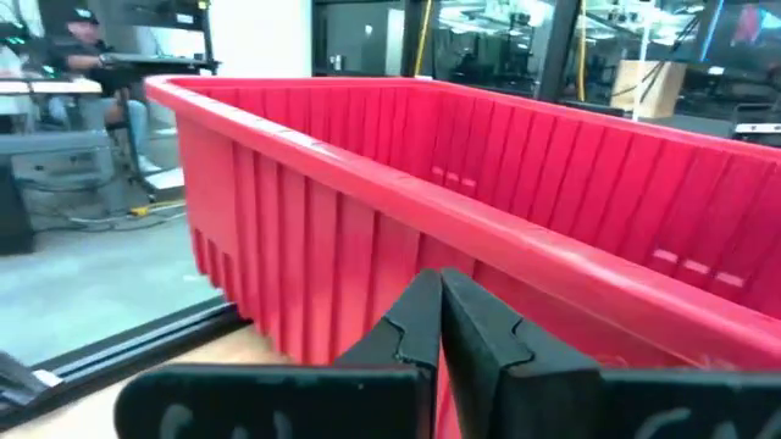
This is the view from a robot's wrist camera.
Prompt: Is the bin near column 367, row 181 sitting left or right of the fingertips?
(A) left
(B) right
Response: A

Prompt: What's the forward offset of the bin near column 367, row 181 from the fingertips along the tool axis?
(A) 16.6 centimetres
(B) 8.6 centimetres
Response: B

